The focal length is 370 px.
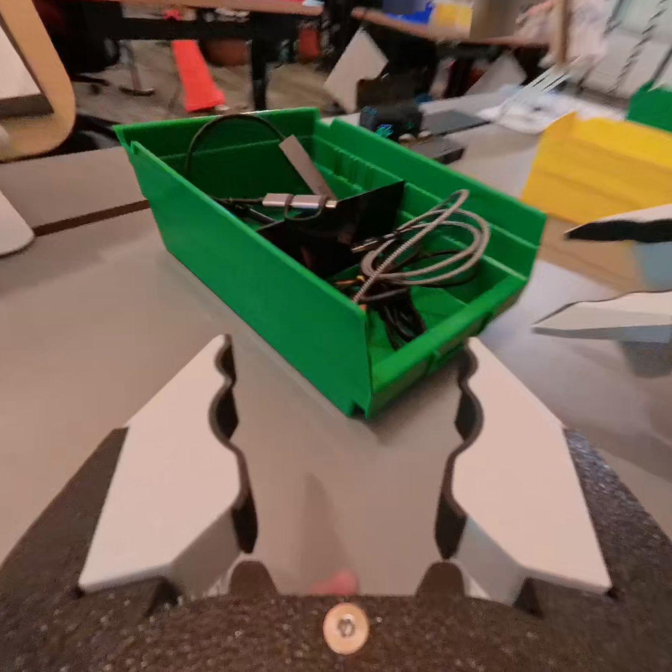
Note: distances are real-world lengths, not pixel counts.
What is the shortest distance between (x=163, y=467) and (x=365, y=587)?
0.15 meters

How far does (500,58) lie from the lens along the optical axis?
341.4 centimetres

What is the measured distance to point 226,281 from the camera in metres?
0.30

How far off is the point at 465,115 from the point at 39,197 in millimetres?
933

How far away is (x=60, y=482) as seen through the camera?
0.20 meters

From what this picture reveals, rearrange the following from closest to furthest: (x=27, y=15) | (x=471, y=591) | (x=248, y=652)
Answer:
(x=248, y=652), (x=471, y=591), (x=27, y=15)

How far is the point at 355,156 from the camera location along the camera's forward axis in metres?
0.41

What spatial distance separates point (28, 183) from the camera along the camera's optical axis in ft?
1.46

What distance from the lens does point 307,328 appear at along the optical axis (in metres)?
0.23

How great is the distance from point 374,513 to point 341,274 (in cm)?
23.6

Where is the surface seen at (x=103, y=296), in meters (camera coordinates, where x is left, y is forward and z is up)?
(0.194, 0.323, 0.030)

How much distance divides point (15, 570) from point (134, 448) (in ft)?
0.09

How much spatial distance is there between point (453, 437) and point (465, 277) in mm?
157

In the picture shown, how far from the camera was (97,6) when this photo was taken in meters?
1.38

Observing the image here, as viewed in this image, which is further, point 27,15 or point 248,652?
point 27,15

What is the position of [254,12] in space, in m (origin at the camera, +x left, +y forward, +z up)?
(0.351, 1.801, 1.396)

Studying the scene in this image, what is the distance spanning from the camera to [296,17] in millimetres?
1895

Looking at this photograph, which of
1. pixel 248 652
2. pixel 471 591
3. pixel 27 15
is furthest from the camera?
pixel 27 15

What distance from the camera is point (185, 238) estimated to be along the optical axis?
319mm

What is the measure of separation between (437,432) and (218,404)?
0.642 feet

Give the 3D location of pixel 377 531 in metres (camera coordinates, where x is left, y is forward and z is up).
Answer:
(-0.024, 0.200, -0.113)
